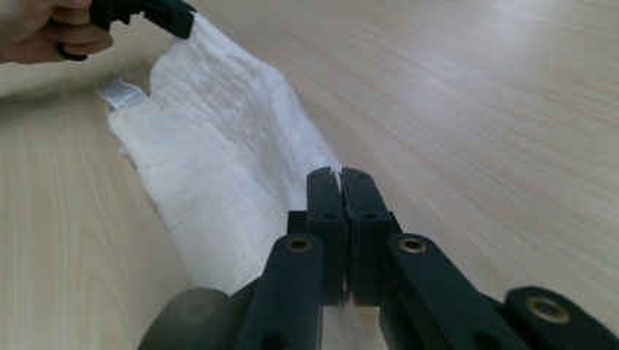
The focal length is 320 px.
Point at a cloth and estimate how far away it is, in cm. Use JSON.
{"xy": [222, 142], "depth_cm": 23.6}
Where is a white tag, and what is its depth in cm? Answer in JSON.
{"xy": [123, 94], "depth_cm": 33.1}
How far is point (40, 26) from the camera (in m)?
0.276
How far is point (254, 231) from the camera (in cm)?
19.2
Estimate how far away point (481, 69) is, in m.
0.278
